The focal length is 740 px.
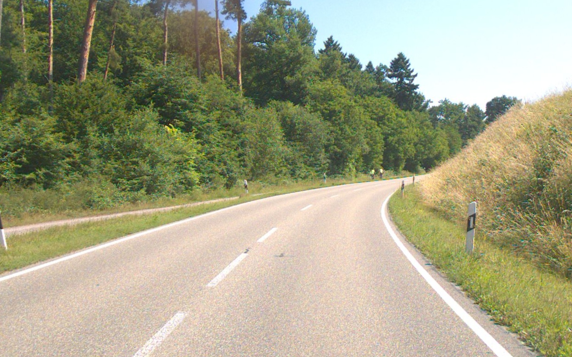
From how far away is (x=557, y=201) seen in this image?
49.6 ft

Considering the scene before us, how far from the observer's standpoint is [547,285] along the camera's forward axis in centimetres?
903

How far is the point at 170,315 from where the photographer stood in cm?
795

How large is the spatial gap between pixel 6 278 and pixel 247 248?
196 inches

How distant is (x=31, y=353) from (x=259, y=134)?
64.9 m

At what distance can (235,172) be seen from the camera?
60.6 m

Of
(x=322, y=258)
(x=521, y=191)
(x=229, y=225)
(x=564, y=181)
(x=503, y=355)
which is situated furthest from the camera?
(x=229, y=225)

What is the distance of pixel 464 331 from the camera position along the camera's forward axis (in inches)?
281

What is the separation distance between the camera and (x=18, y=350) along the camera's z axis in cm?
638

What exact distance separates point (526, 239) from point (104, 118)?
35.6m

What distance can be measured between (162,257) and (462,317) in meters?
6.60

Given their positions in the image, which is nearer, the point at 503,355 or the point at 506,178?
the point at 503,355

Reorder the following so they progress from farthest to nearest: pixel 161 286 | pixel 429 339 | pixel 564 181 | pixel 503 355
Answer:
pixel 564 181 → pixel 161 286 → pixel 429 339 → pixel 503 355

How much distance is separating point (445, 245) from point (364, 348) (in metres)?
7.62

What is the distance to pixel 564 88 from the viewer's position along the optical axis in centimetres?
2822

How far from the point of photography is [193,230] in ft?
61.1

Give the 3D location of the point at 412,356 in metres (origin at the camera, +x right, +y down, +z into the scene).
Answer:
(1.06, 1.42, 6.18)

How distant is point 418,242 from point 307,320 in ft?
27.3

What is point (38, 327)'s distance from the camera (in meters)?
7.37

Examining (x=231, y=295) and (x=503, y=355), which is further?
(x=231, y=295)

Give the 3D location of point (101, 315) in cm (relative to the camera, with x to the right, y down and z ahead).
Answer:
(-193, 137, 796)

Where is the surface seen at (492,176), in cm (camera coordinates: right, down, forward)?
(651, -7, 2313)

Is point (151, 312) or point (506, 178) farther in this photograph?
point (506, 178)
